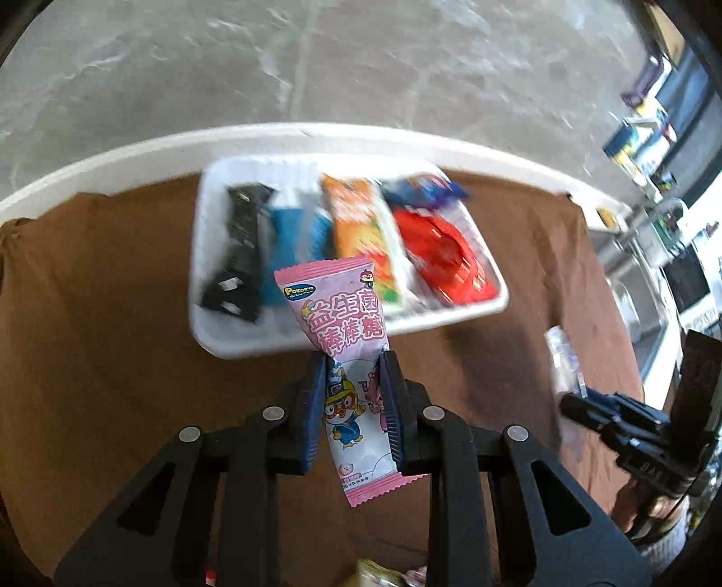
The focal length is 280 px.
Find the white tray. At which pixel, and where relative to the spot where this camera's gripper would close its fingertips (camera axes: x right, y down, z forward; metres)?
(212, 334), offset (-0.105, -0.004, 0.057)

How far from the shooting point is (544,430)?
0.25 meters

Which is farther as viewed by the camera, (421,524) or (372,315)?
(421,524)

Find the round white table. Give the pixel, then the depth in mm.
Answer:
(136, 154), 205 mm

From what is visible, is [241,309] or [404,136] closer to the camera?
[241,309]

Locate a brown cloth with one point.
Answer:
(113, 316)

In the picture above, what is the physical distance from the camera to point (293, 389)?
0.301 feet

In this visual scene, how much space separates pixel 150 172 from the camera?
235mm

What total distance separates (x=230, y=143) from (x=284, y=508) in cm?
34.9

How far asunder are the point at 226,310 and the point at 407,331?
164 millimetres

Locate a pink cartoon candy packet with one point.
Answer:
(345, 316)

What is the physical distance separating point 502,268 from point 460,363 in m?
0.16

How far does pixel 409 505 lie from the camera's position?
0.617 ft

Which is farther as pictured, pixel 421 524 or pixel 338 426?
pixel 421 524

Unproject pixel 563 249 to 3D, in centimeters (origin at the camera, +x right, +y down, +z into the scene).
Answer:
(38.6, -8.0, 40.1)

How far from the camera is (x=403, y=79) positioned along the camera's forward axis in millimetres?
237

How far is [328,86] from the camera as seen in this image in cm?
22.9

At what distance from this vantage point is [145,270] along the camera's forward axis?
0.21 metres

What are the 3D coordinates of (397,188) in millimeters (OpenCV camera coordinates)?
(51, -121, 303)

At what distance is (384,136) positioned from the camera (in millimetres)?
301

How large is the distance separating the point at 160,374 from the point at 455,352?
275 mm
